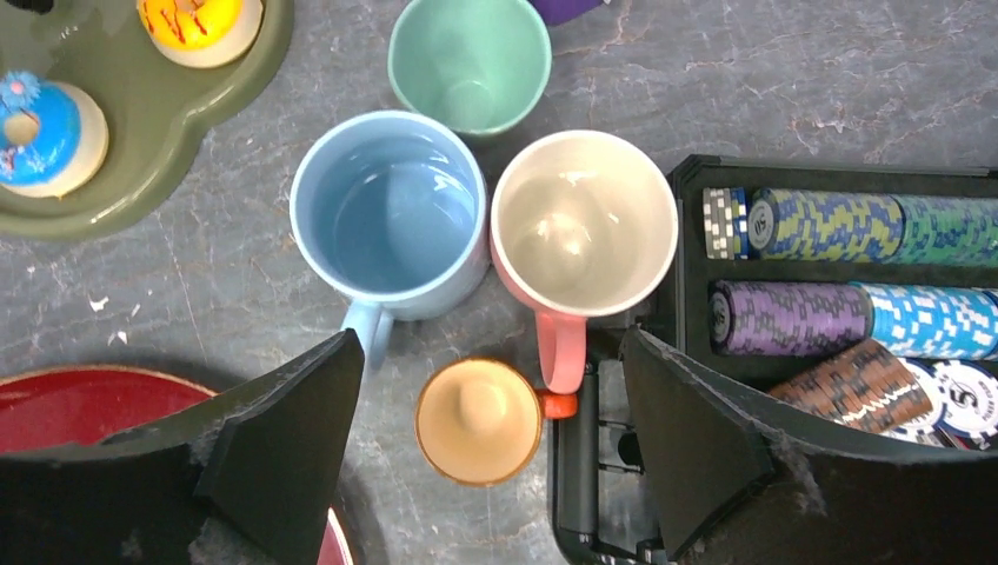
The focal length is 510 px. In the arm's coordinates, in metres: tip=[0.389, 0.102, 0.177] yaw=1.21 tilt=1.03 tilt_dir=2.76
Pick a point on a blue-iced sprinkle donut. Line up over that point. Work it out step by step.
Blue-iced sprinkle donut: at (35, 100)
Spot straight below the gripper: (482, 350)
Error right in the image ≈ -0.252 m
Error up in the image ≈ 0.137 m
Image right, in the arm's axes = (cos(yaw), sin(yaw)) = (cos(1.21), sin(1.21)) = (0.353, 0.936)
Image up, in the arm's axes = (-sin(yaw), cos(yaw)) = (-0.936, 0.353)
Move = error right * image right + error up * image up = -0.252 * (0.353, 0.936) + 0.137 * (-0.936, 0.353) = (-0.217, -0.188) m
Goal = tip + move = (0.389, 0.102) + (-0.217, -0.188) = (0.172, -0.086) m
Length of the move = sqrt((-0.217)^2 + (-0.188)^2) = 0.287 m
Lined up already (within 0.02 m)? 0.287 >= 0.02, so no
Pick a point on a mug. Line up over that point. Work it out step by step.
Mug: at (584, 223)
Spot straight below the gripper: (482, 350)
Error right in the image ≈ 0.060 m
Error up in the image ≈ 0.076 m
Image right, in the arm's axes = (cos(yaw), sin(yaw)) = (cos(1.21), sin(1.21)) = (0.353, 0.936)
Image up, in the arm's axes = (-sin(yaw), cos(yaw)) = (-0.936, 0.353)
Move = error right * image right + error up * image up = 0.060 * (0.353, 0.936) + 0.076 * (-0.936, 0.353) = (-0.050, 0.083) m
Goal = tip + move = (0.389, 0.102) + (-0.050, 0.083) = (0.339, 0.185) m
Length of the move = sqrt((-0.050)^2 + 0.083^2) = 0.097 m
Lined up already (within 0.02 m)? 0.097 >= 0.02, so no
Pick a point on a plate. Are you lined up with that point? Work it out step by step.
Plate: at (81, 46)
Spot straight below the gripper: (482, 350)
Error right in the image ≈ -0.253 m
Error up in the image ≈ 0.188 m
Image right, in the arm's axes = (cos(yaw), sin(yaw)) = (cos(1.21), sin(1.21)) = (0.353, 0.936)
Image up, in the arm's axes = (-sin(yaw), cos(yaw)) = (-0.936, 0.353)
Move = error right * image right + error up * image up = -0.253 * (0.353, 0.936) + 0.188 * (-0.936, 0.353) = (-0.265, -0.170) m
Goal = tip + move = (0.389, 0.102) + (-0.265, -0.170) = (0.124, -0.068) m
Length of the move = sqrt((-0.265)^2 + (-0.170)^2) = 0.315 m
Lined up (within 0.02 m)? 0.315 >= 0.02, so no
